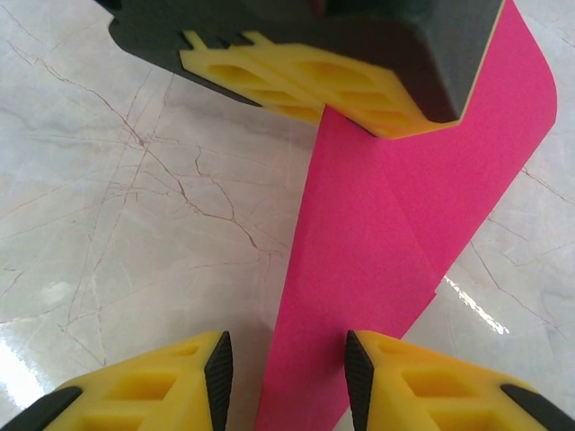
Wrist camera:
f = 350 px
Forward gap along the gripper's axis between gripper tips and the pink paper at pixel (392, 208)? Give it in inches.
1.2 in from the fingertips.

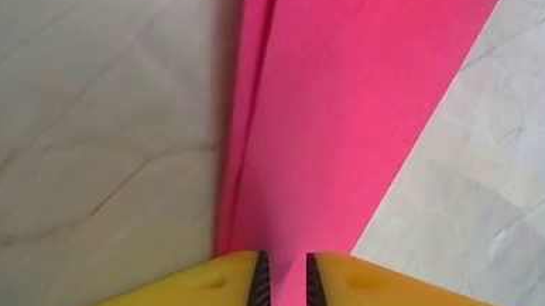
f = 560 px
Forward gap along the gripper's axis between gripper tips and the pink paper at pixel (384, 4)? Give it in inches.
1.1 in from the fingertips.

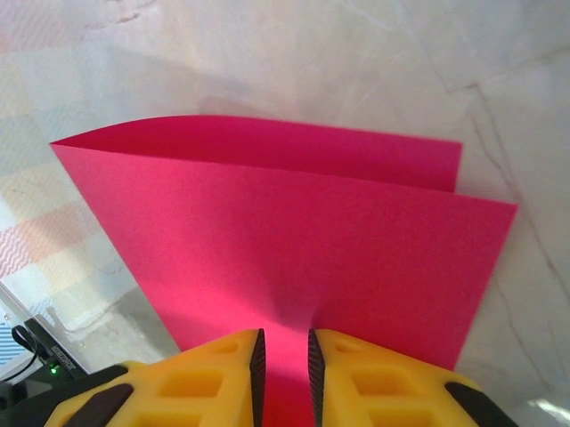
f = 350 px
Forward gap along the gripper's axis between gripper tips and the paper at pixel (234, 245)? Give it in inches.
0.3 in from the fingertips.

